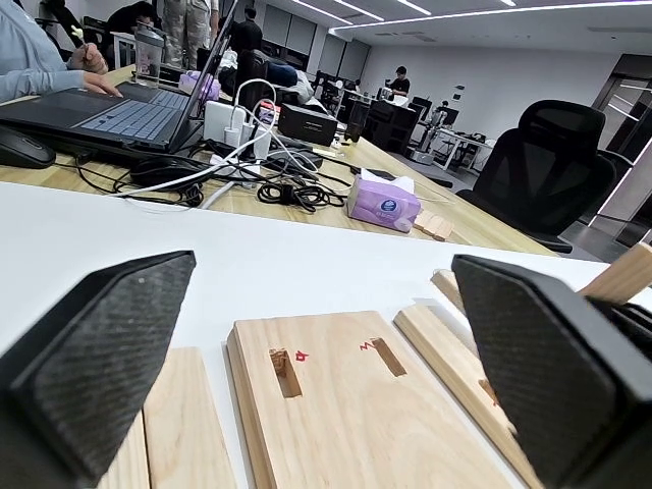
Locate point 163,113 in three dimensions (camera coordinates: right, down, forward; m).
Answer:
(-0.372, -0.323, 0.713)

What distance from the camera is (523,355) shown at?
0.06 m

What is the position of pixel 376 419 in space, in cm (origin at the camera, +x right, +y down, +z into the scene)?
(3.4, 10.8, 20.2)

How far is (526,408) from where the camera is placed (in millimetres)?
62

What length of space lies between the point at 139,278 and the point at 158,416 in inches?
5.48

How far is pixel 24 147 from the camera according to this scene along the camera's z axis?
39.7 cm

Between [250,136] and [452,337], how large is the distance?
54.3 centimetres

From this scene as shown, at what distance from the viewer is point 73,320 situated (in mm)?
52

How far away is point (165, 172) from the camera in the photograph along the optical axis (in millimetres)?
456

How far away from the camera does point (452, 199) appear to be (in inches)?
40.92

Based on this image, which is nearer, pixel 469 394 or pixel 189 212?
pixel 469 394

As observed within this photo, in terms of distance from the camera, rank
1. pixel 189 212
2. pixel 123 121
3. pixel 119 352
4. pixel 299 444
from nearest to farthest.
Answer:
pixel 119 352 < pixel 299 444 < pixel 189 212 < pixel 123 121

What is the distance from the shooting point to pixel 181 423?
0.552 ft

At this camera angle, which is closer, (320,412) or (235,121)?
(320,412)

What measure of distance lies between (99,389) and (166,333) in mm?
25

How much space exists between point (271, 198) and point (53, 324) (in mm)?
523

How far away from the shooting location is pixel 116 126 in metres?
0.53

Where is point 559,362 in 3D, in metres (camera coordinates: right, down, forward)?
(0.041, 0.019, 0.054)

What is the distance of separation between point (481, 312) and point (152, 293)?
0.268 ft

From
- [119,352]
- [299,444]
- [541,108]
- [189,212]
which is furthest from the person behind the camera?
[541,108]

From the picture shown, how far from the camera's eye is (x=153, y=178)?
453mm

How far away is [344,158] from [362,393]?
0.94 meters

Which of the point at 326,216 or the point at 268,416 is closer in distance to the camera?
the point at 268,416
